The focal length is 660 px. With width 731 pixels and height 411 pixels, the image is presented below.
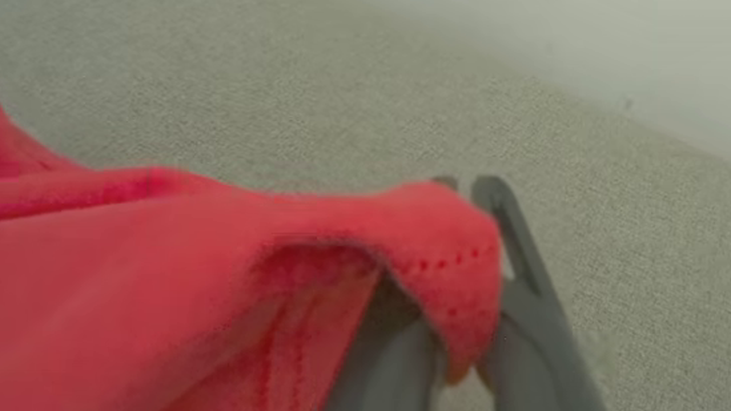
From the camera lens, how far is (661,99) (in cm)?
49.9

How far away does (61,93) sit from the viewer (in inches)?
13.79

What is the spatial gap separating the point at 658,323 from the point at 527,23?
33.0 cm

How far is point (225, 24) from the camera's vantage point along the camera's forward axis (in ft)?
1.30

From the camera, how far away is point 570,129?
361 mm

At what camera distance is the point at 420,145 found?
33.8cm

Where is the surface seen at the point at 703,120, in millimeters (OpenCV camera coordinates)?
(273, -67, 489)

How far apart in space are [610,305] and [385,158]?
0.13 m

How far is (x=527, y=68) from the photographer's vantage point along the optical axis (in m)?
0.56

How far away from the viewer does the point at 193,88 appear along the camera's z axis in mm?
356

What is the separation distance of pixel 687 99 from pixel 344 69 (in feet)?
0.95

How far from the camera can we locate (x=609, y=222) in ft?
1.02

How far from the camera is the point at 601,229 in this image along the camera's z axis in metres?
0.31

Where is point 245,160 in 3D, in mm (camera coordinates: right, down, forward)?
(-55, -22, 324)

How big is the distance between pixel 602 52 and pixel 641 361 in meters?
0.32

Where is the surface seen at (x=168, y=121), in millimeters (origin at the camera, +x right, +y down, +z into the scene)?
(-95, -42, 339)

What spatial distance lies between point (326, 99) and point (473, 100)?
0.08m
